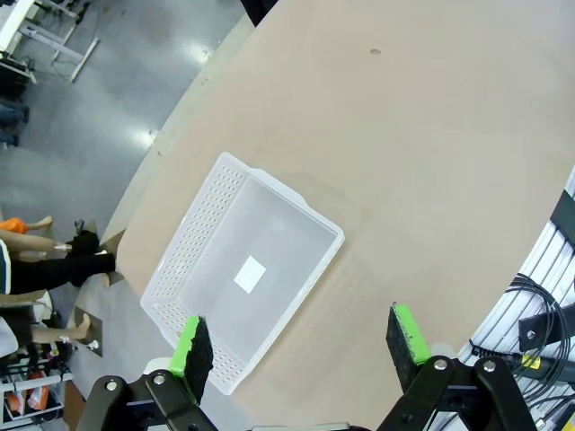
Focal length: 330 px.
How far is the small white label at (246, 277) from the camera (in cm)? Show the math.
Actual size ≈ 5.0 cm
Edges: (240, 287), (258, 262)
Size in pixels = sqrt((258 - 240)^2 + (287 - 262)^2) = 31 px
Depth = focal length * actual size / size in pixels = 330 * 5.0 / 31 = 53.2 cm
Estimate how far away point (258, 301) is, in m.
0.488
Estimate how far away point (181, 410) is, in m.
0.077
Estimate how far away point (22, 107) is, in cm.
267.1
